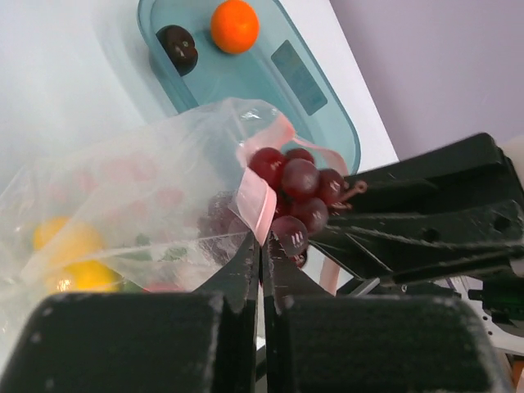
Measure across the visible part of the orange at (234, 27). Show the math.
Real span ≈ 7.7 cm
Edge pixels: (210, 27), (259, 27)
Span in pixels = 259 - 210 = 49 px
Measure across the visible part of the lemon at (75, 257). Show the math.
Real span ≈ 5.5 cm
Edge pixels: (50, 267), (104, 247)
Span in pixels = √((104 - 50)² + (267 - 247)²) = 58 px
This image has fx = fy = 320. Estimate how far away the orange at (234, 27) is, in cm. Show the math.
Distance = focal length × real span / span in pixels = 320 × 7.7 / 49 = 50.3 cm
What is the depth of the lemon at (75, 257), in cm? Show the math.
Distance = focal length × real span / span in pixels = 320 × 5.5 / 58 = 30.3 cm
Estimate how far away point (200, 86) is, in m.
0.502
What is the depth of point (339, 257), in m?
0.214
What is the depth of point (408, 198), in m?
0.201
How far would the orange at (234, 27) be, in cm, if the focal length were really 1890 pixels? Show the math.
Distance = focal length × real span / span in pixels = 1890 × 7.7 / 49 = 297.0 cm
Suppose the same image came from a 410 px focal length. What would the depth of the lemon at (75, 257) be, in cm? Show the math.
Distance = focal length × real span / span in pixels = 410 × 5.5 / 58 = 38.9 cm
